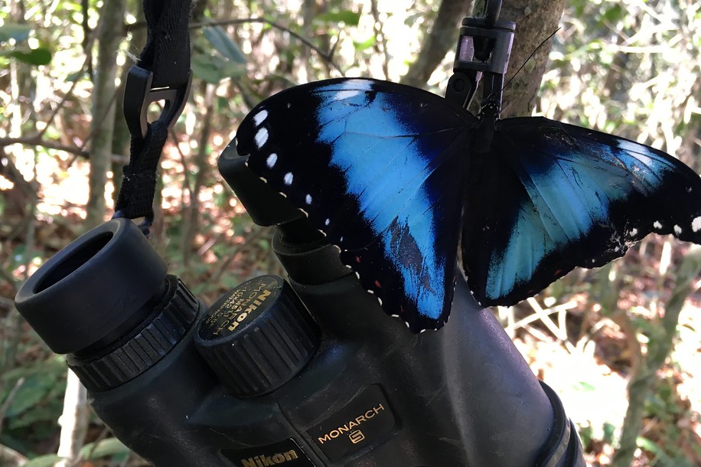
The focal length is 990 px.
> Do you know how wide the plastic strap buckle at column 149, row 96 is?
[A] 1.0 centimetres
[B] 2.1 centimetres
[B]
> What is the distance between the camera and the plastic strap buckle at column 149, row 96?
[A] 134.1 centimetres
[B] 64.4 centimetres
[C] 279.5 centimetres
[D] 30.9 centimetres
[D]
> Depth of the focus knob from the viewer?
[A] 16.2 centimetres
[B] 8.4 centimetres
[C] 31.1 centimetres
[C]
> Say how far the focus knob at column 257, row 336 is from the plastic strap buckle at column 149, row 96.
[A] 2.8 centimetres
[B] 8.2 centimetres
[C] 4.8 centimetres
[B]
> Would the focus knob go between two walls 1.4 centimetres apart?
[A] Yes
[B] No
[B]
